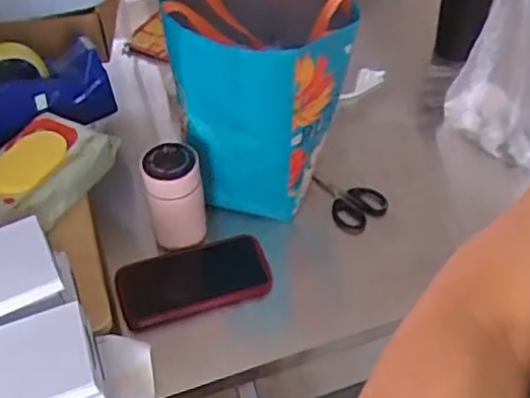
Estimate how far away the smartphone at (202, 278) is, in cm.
74.8
